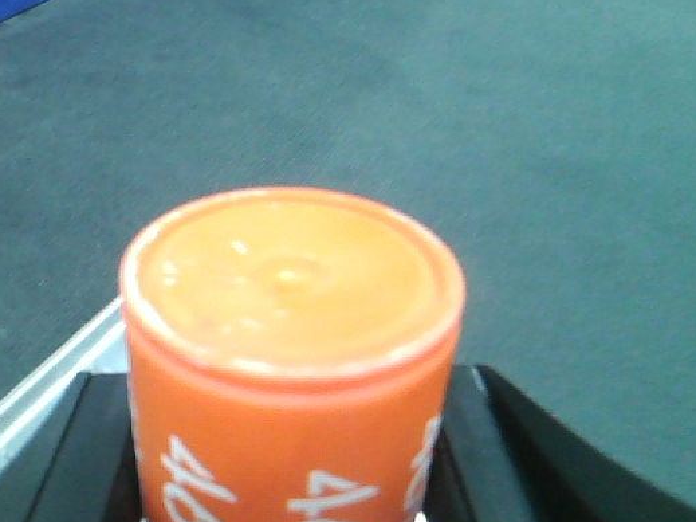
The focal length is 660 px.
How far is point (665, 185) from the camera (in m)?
0.38
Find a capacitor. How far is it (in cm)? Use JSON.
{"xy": [295, 376], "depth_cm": 6.7}
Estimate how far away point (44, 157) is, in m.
0.36
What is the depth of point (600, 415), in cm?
25.6
